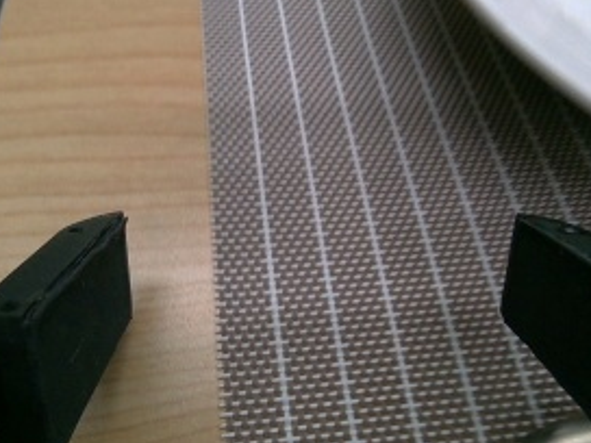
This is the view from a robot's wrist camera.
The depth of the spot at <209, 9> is 5.9 inches.
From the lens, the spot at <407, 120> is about 5.3 inches away.
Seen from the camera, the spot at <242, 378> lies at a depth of 3.9 inches.
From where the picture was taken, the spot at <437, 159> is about 5.1 inches away.
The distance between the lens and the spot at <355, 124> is 5.2 inches.
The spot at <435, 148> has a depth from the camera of 5.1 inches.
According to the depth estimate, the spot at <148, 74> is 5.3 inches from the camera.
